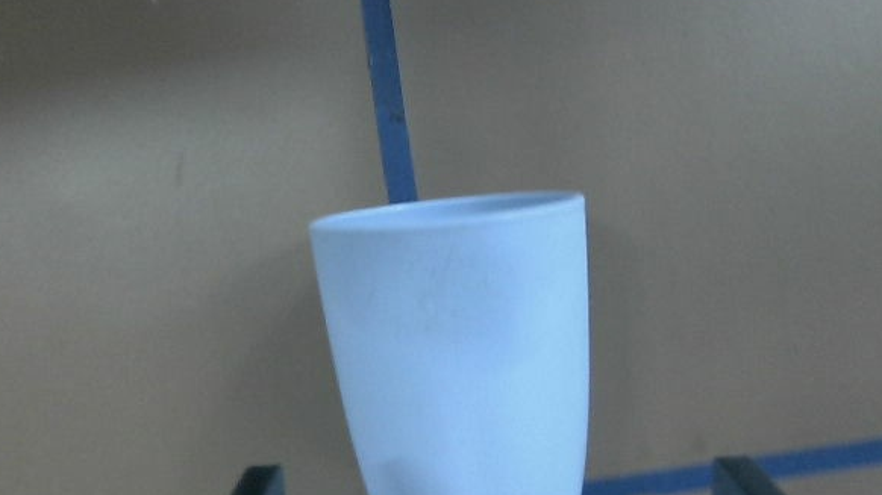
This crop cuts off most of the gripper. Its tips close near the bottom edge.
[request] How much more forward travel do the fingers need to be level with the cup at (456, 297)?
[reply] About 0.8 cm
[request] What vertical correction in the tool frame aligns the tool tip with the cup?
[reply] 4.0 cm up
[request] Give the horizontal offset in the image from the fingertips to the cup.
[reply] 0.8 cm left
